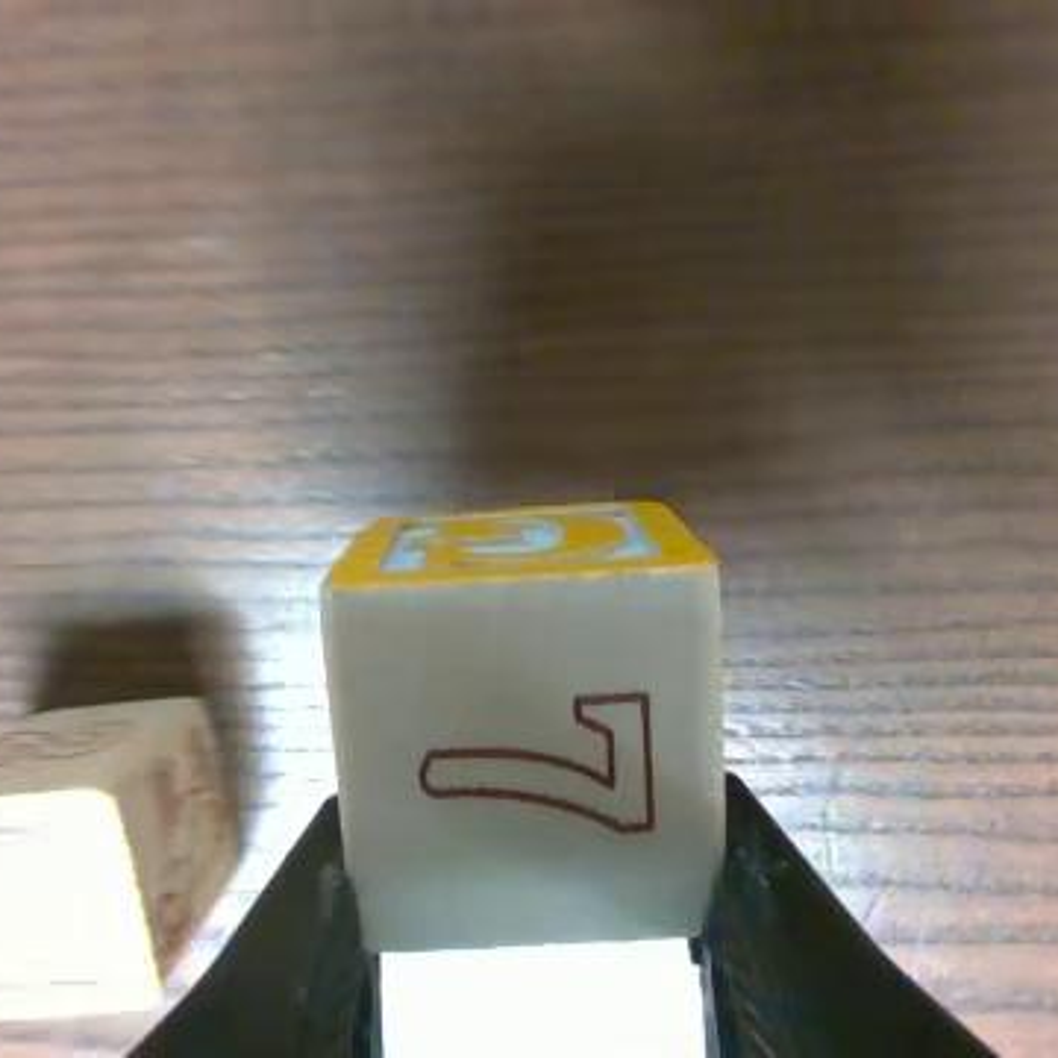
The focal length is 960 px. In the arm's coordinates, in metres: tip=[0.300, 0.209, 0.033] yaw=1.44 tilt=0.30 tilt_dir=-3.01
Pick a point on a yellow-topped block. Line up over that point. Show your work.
Yellow-topped block: pixel (521, 706)
Going straight down, the gripper lands at: (509, 875)
Gap right in the image ≈ 0.002 m
Gap up in the image ≈ 0.021 m
Image right, in the arm's axes = (cos(yaw), sin(yaw)) = (cos(1.44), sin(1.44)) = (0.130, 0.991)
Image up, in the arm's axes = (-sin(yaw), cos(yaw)) = (-0.991, 0.130)
Move = gap right × image right + gap up × image up = 0.002 × (0.130, 0.991) + 0.021 × (-0.991, 0.130) = (-0.021, 0.005) m
Target = tip + move = (0.300, 0.209) + (-0.021, 0.005) = (0.279, 0.214) m
Length of the move = √((-0.021)² + 0.005²) = 0.022 m
Lined up before the move (within 0.02 m)? 0.022 ≥ 0.02, so no
